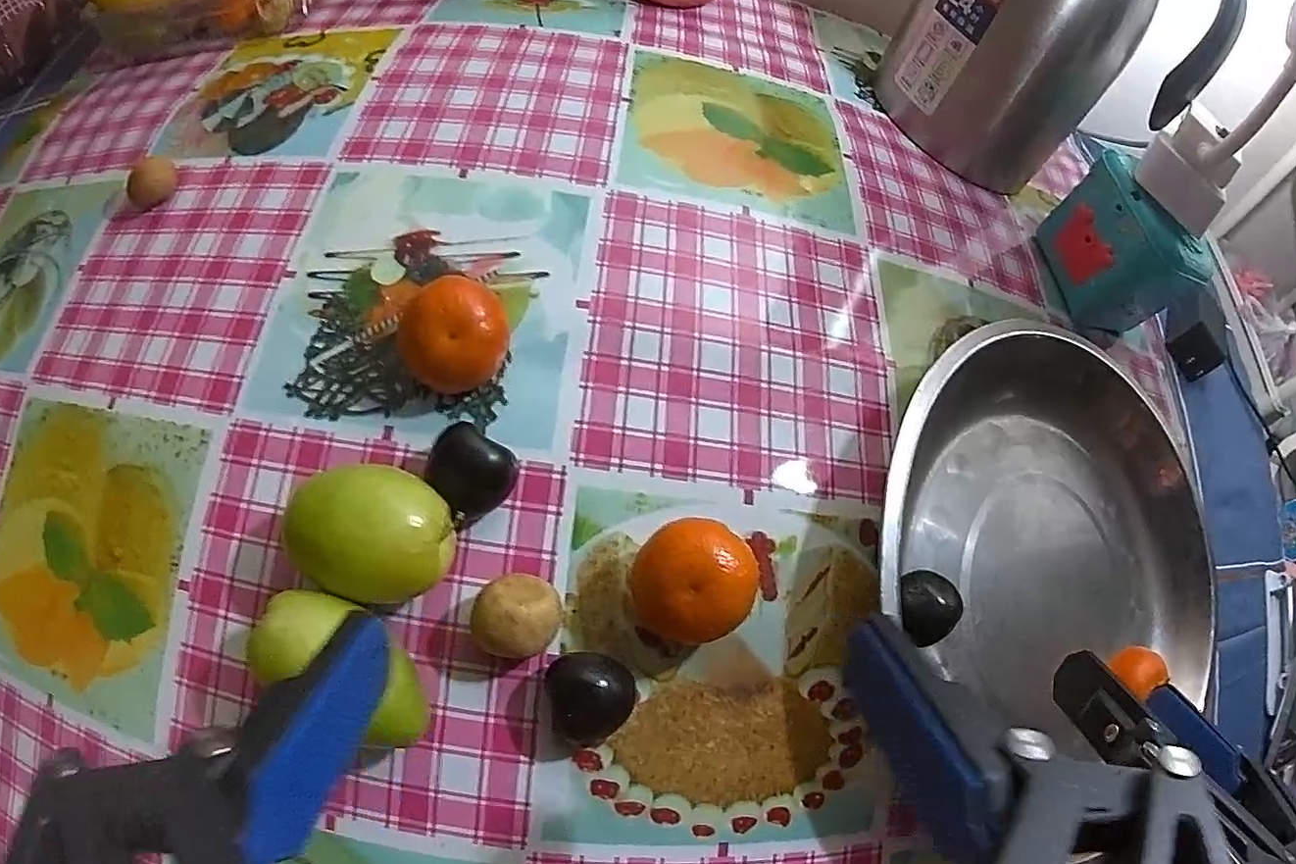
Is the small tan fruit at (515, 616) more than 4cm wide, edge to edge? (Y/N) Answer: N.
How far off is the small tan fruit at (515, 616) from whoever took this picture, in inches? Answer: 6.2
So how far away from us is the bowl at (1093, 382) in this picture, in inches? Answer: 8.8
